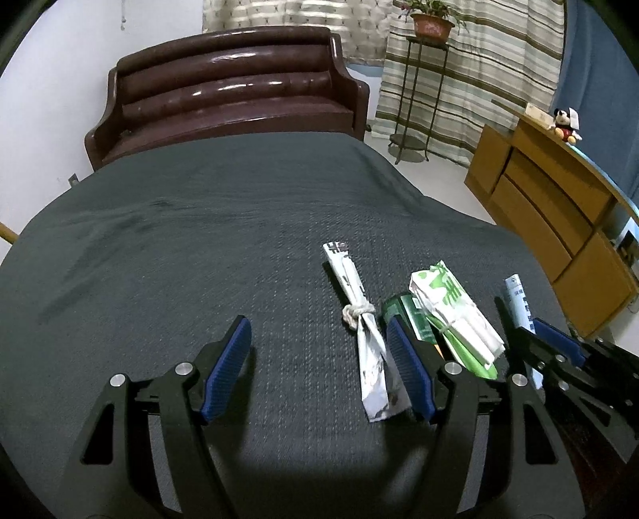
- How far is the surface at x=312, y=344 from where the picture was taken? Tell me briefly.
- In this image, the depth of the surface at x=312, y=344 is roughly 13.5 cm.
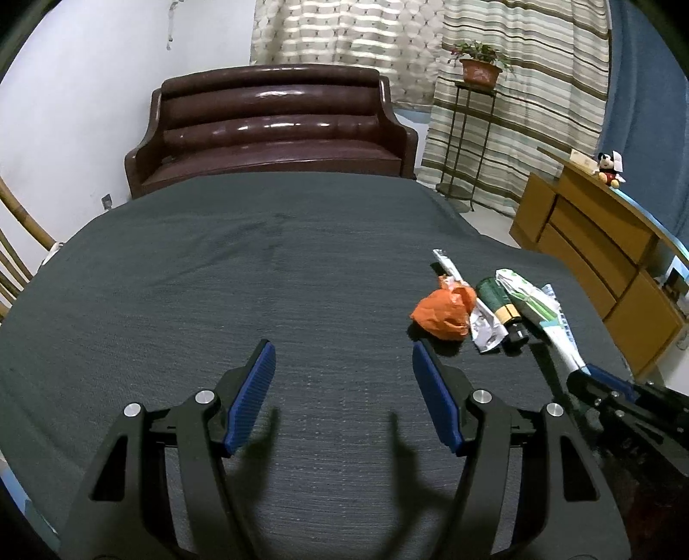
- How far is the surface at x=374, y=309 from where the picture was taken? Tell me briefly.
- In this image, the depth of the surface at x=374, y=309 is roughly 20.7 cm.
